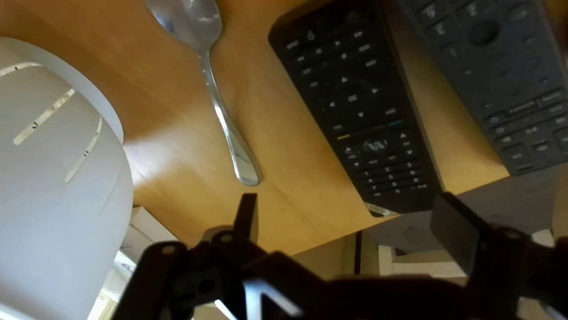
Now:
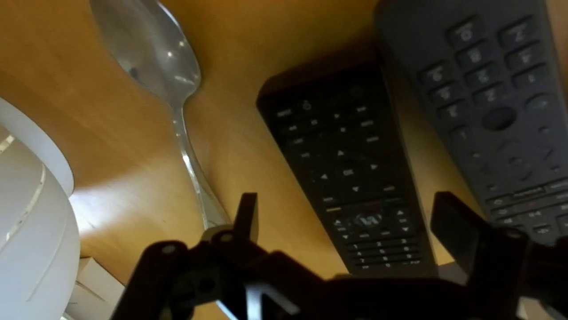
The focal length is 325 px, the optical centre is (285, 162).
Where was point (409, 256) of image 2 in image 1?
[416, 180]
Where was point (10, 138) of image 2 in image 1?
[71, 91]
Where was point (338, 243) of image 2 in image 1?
[351, 172]
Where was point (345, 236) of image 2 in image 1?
[356, 164]
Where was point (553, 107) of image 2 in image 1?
[533, 16]
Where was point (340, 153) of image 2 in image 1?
[343, 79]
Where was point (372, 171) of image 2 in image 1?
[374, 95]
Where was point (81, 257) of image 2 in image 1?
[134, 205]
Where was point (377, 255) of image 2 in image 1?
[387, 181]
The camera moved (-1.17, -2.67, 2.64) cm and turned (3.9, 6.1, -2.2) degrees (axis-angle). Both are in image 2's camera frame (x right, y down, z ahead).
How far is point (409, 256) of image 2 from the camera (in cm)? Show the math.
In image 1: (416, 180)
Lens distortion: small
Corrected for the turn = (416, 180) rotated by (-3.9, -6.1, 2.2) degrees = (377, 206)
Disparity in y = 206 - 256 = -50 px
Pixels from centre = 206 - 162 = 44 px
Depth = (focal length * move down - pixels from centre * move ahead) / disparity = (325 * (-2.67) - 44 * 2.64) / (-50) = (-867.75 - 116.16) / (-50) = -983.91 / (-50) = 19.7 cm
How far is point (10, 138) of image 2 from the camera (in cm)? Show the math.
In image 1: (71, 91)
Lens distortion: small
Corrected for the turn = (71, 91) rotated by (-3.9, -6.1, 2.2) degrees = (24, 100)
Disparity in y = 100 - 138 = -38 px
Pixels from centre = 100 - 162 = -62 px
Depth = (focal length * move down - pixels from centre * move ahead) / disparity = (325 * (-2.67) - (-62) * 2.64) / (-38) = (-867.75 - (-163.68)) / (-38) = -704.07 / (-38) = 18.5 cm
